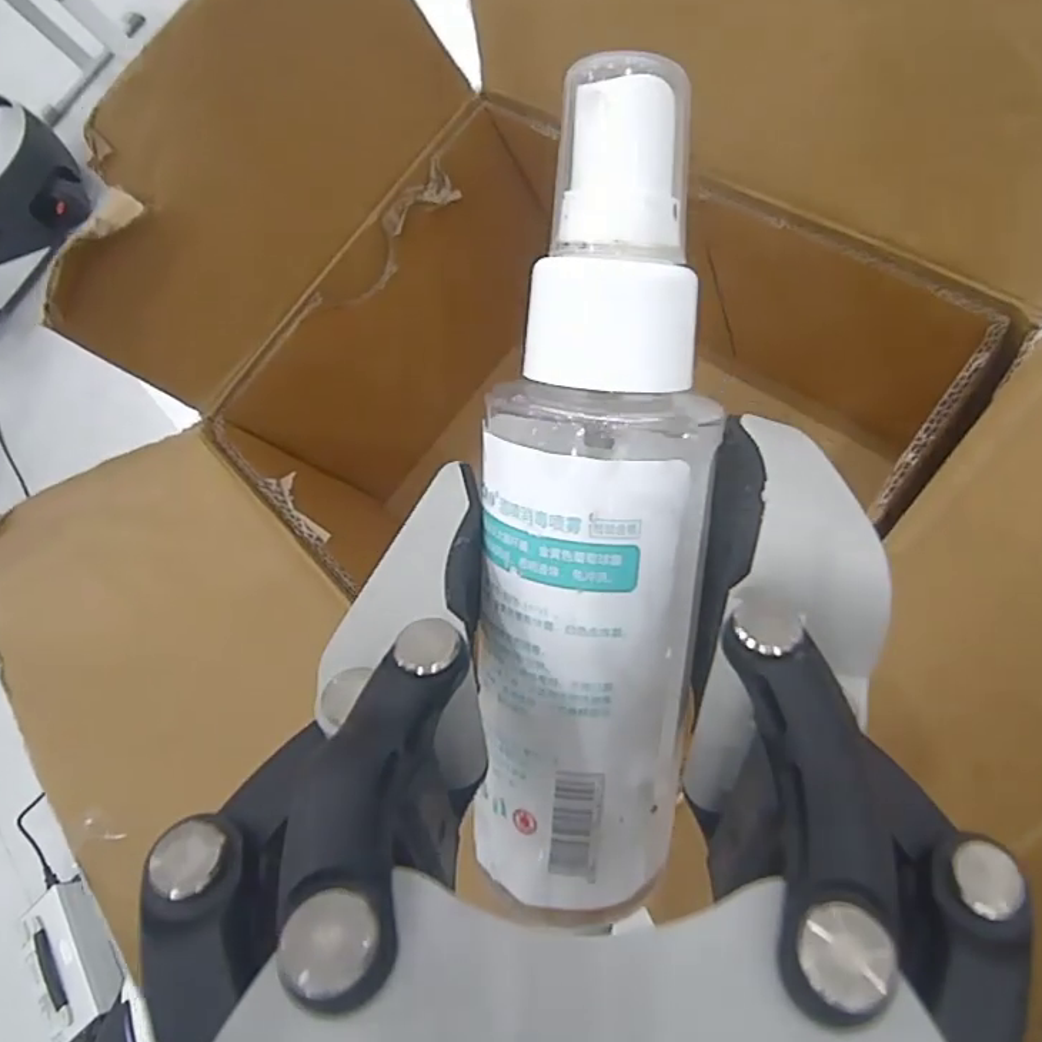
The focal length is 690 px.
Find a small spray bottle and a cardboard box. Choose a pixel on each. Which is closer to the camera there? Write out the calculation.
Small spray bottle: pixel (601, 446), depth ≈ 9.2 cm
Cardboard box: pixel (937, 53), depth ≈ 20.1 cm
Depths: 9.2 < 20.1
Closer: small spray bottle
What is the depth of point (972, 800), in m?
0.155
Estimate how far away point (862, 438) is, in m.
0.388
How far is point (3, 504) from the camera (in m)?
1.633
